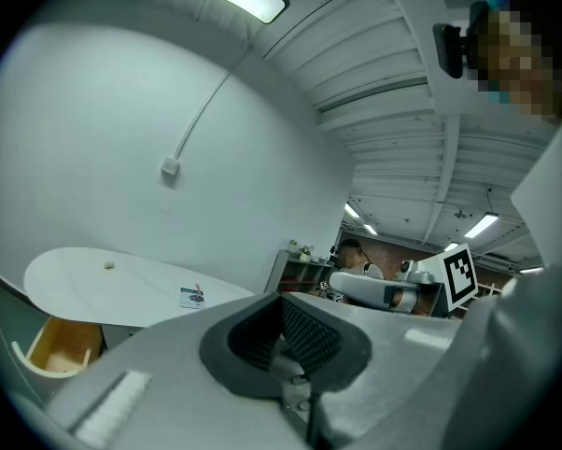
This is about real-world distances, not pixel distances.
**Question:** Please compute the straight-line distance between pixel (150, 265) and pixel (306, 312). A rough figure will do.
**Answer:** 95 cm

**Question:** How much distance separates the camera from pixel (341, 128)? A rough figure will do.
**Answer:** 140 cm

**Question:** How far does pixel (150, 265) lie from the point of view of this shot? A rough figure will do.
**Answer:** 62 cm

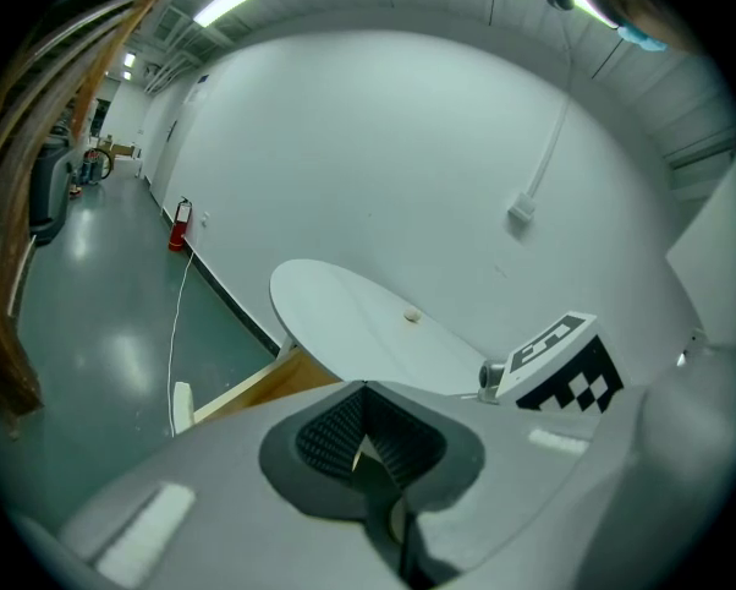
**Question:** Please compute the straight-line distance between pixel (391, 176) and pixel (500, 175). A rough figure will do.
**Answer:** 45 cm

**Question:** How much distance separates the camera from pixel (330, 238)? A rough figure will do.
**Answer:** 81 cm

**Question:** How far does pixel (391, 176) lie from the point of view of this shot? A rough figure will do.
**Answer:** 69 cm

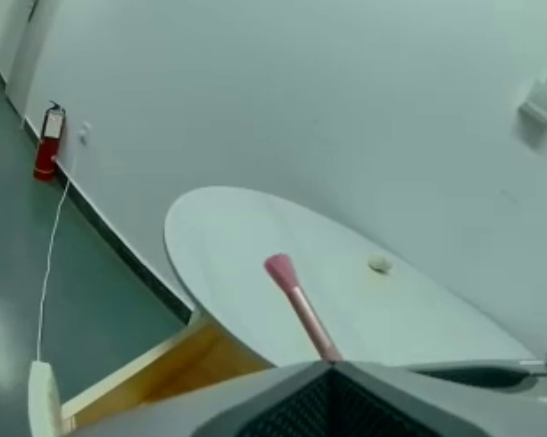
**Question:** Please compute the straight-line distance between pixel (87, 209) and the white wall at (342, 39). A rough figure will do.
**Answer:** 148 cm

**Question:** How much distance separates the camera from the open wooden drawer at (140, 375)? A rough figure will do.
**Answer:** 28 cm

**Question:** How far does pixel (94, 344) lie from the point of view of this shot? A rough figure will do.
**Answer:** 90 cm

